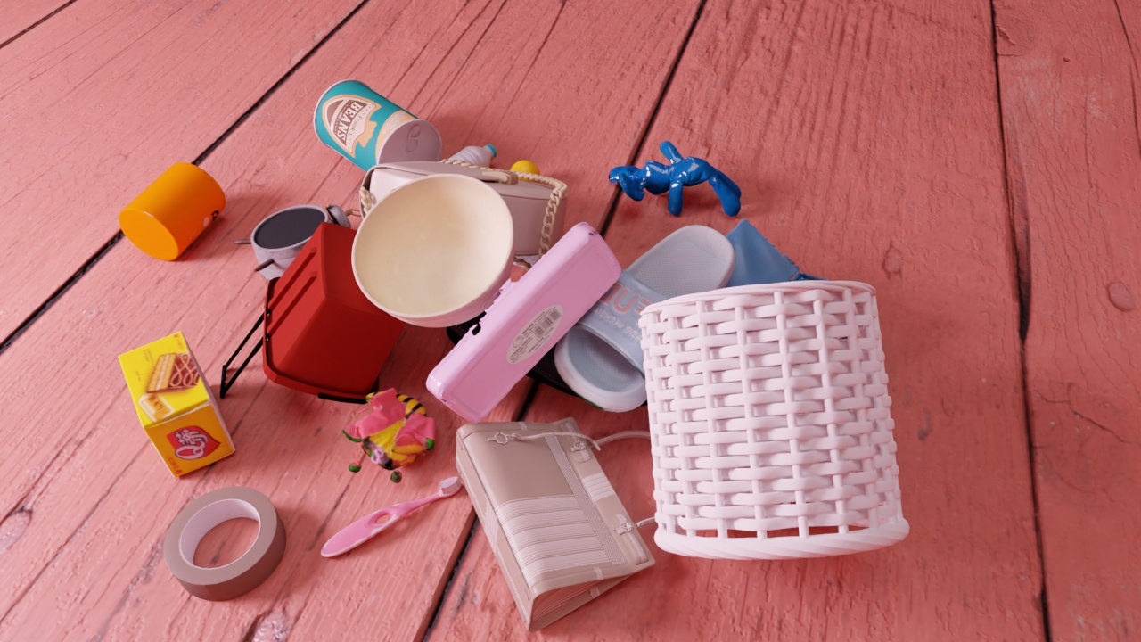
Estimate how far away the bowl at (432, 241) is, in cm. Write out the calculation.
Opposite edges: (352, 253), (514, 253)
Real size ~ 15.1 cm
Apparent size = 514 - 352 = 162 px
Focal length ~ 820 px
Distance from the camera = focal length * real size / apparent size = 820 * 15.1 / 162 = 76.4 cm
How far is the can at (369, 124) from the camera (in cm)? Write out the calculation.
Opposite edges: (325, 90), (441, 158)
Real size ~ 17.5 cm
Apparent size = sqrt((441 - 325)**2 + (158 - 90)**2) = 134 px
Distance from the camera = focal length * real size / apparent size = 820 * 17.5 / 134 = 107.1 cm
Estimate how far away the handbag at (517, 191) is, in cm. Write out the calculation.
Opposite edges: (361, 183), (562, 224)
Real size ~ 22.8 cm
Apparent size = sqrt((562 - 361)**2 + (224 - 183)**2) = 205 px
Distance from the camera = focal length * real size / apparent size = 820 * 22.8 / 205 = 91.2 cm
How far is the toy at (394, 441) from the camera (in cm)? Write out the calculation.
Opposite edges: (393, 388), (393, 482)
Real size ~ 8.9 cm
Apparent size = 482 - 388 = 94 px
Distance from the camera = focal length * real size / apparent size = 820 * 8.9 / 94 = 77.6 cm
